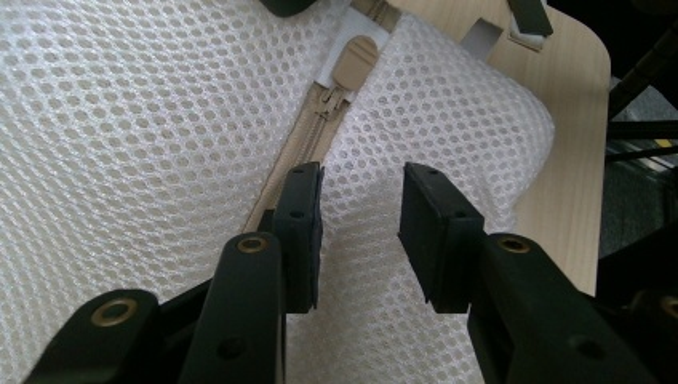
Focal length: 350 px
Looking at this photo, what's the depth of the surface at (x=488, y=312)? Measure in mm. about 75 mm
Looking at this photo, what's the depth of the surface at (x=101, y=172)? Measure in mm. about 119 mm
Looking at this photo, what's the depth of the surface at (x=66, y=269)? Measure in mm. about 112 mm
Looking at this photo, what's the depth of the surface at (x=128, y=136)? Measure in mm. about 123 mm
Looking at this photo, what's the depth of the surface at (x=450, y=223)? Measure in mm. about 78 mm
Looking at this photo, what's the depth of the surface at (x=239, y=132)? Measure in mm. about 131 mm
